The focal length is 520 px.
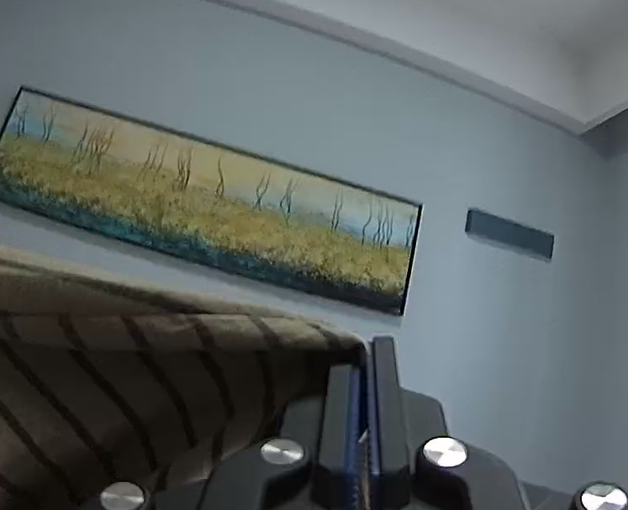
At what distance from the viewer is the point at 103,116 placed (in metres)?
1.47

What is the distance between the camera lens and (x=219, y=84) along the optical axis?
1.58 metres

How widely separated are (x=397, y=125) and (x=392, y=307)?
2.012 feet

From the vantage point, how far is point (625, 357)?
1612mm

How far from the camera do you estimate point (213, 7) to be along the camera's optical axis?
1.62 metres

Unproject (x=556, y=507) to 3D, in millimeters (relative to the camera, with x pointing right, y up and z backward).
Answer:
(36, -40, -67)

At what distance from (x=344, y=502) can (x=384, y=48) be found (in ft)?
5.99

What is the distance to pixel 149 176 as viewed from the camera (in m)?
1.48

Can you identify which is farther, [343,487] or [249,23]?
[249,23]

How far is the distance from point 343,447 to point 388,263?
5.013ft

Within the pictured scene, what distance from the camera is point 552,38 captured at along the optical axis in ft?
5.93

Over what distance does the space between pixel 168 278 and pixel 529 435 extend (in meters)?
1.28

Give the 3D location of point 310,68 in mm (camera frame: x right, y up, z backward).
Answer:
(-19, 624, -1661)

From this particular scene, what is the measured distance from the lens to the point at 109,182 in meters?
1.45

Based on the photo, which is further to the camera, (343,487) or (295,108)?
(295,108)

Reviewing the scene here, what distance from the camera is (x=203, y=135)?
5.035 feet

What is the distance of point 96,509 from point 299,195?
151.7cm

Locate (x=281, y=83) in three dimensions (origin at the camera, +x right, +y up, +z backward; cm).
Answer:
(-11.4, 55.7, -162.5)

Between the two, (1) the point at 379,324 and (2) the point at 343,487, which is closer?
(2) the point at 343,487

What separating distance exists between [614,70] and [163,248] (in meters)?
1.81

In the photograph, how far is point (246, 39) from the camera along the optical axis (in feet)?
5.34
